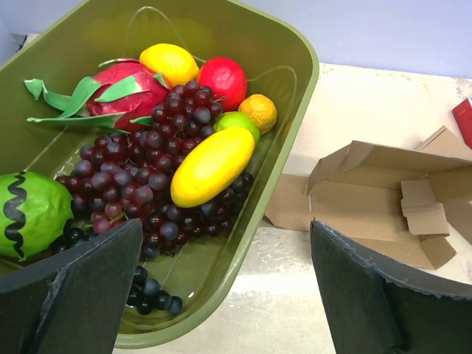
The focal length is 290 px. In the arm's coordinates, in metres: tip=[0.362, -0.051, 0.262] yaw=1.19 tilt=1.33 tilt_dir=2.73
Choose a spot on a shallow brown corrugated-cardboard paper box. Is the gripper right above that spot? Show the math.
Shallow brown corrugated-cardboard paper box: at (351, 192)
Going straight down, the gripper lands at: (207, 284)
Gap right in the image: about 0.224 m
Gap up in the image: about 0.150 m
Image right, in the arm's axes = (cos(yaw), sin(yaw)) = (cos(1.19), sin(1.19)) = (0.372, 0.928)
Image up, in the arm's axes = (-sin(yaw), cos(yaw)) = (-0.928, 0.372)
Move = gap right * image right + gap up * image up = 0.224 * (0.372, 0.928) + 0.150 * (-0.928, 0.372) = (-0.056, 0.264) m
New position = tip + move = (0.362, -0.051) + (-0.056, 0.264) = (0.306, 0.213) m
Distance to move = sqrt((-0.056)^2 + 0.264^2) = 0.270 m
Lined up (within 0.02 m)? 0.270 >= 0.02, so no
